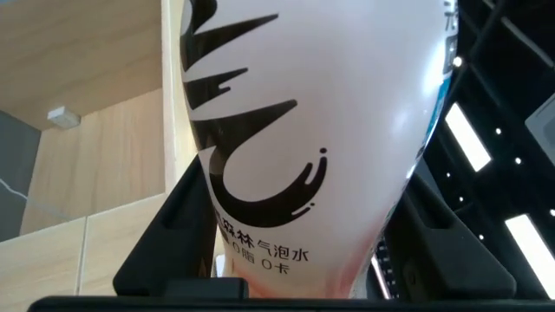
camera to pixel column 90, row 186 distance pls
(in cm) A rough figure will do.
119cm
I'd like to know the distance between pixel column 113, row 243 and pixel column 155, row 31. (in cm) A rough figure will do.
89cm
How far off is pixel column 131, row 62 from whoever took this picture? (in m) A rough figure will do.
1.11m
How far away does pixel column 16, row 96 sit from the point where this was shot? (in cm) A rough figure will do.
112cm
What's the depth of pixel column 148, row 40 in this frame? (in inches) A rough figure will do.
41in
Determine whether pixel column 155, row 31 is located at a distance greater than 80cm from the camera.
Yes
